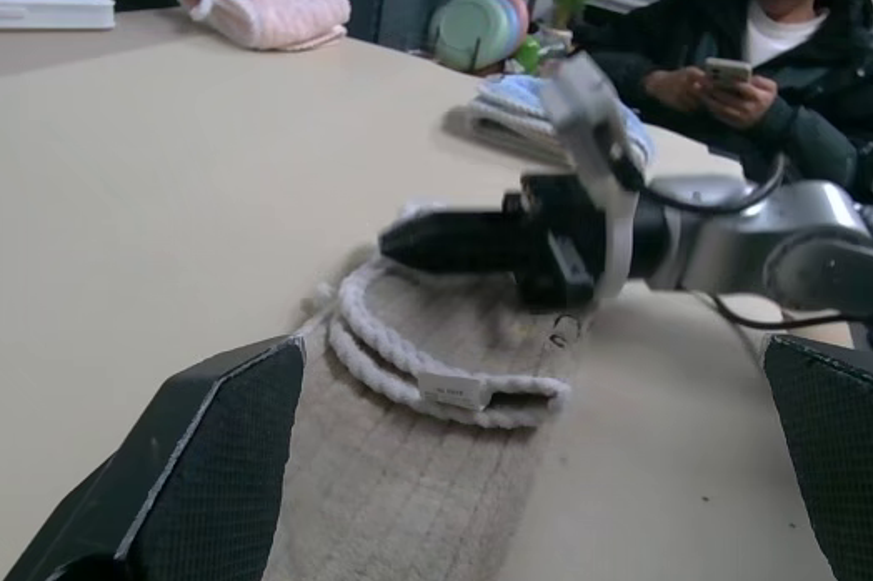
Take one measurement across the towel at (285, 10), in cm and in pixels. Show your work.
Actual size ≈ 17.9 cm
Edge pixels: (183, 6), (349, 14)
Size in the image = √((349 - 183)² + (14 - 6)²) = 166 px
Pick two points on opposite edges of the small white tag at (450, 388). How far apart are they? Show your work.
Actual size ≈ 2.9 cm
Edge pixels: (419, 382), (491, 398)
Size in the image = √((491 - 419)² + (398 - 382)²) = 74 px
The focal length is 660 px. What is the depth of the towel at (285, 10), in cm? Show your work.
Depth = focal length · actual size / size in the image = 660 · 17.9 / 166 = 71.2 cm
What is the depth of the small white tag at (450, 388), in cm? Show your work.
Depth = focal length · actual size / size in the image = 660 · 2.9 / 74 = 25.9 cm
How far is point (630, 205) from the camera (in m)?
0.297
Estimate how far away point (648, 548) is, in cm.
23.7
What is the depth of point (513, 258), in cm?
31.1
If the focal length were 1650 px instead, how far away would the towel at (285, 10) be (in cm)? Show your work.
Depth = focal length · actual size / size in the image = 1650 · 17.9 / 166 = 177.9 cm
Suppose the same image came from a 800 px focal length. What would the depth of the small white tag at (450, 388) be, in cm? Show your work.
Depth = focal length · actual size / size in the image = 800 · 2.9 / 74 = 31.4 cm
